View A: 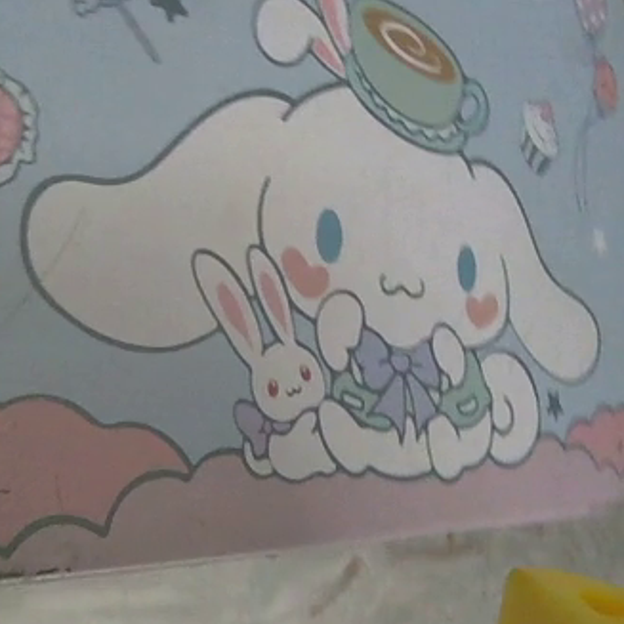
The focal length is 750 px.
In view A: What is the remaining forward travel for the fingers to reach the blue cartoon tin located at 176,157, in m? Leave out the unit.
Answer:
0.028
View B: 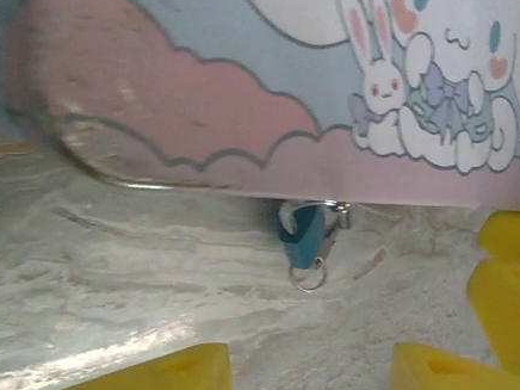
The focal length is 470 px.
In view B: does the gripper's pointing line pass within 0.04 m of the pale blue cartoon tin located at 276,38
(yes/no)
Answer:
no
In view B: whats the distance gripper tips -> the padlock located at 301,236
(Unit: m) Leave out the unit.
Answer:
0.072
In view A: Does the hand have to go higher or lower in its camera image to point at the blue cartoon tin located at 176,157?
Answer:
up
